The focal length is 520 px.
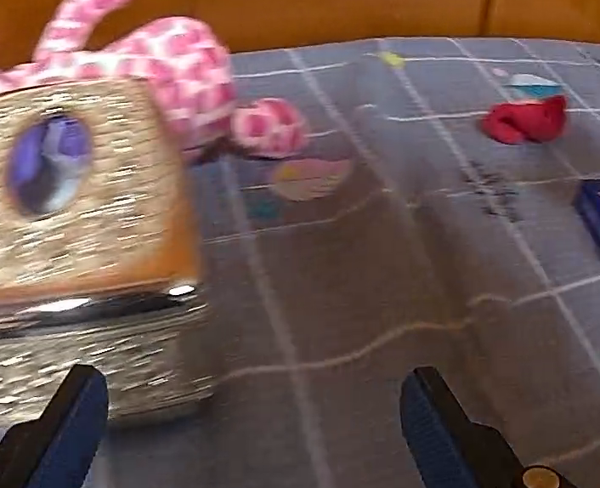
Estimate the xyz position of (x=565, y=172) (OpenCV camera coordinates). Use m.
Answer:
(0.235, -0.061, 0.414)

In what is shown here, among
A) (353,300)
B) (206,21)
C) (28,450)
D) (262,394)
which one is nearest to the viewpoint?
(28,450)

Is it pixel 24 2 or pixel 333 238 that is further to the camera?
pixel 24 2

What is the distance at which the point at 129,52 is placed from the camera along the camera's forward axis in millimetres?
294

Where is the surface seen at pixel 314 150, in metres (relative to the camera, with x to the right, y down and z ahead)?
(0.011, -0.073, 0.406)

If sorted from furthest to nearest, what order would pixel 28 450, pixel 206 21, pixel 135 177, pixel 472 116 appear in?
pixel 206 21 > pixel 472 116 > pixel 135 177 > pixel 28 450

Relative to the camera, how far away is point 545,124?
421mm

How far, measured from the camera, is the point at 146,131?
232 millimetres

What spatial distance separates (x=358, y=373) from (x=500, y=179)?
0.731ft

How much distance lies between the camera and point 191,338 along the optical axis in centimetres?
19.4

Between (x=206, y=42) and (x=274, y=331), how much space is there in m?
0.18

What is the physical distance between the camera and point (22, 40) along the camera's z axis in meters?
0.46

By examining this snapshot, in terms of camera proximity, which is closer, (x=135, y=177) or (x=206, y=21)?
(x=135, y=177)

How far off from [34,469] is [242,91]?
429mm

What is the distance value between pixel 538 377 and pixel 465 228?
122mm

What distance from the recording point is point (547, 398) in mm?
256

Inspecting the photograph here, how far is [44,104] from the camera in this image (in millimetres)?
241

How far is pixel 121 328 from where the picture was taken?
6.90 inches

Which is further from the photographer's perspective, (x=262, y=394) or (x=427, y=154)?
(x=427, y=154)

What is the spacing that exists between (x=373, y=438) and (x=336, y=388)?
3.2 cm

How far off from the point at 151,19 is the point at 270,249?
1.065 feet

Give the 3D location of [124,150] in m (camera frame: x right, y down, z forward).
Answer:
(-0.076, -0.041, 0.217)

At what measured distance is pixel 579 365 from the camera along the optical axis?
27.3 cm
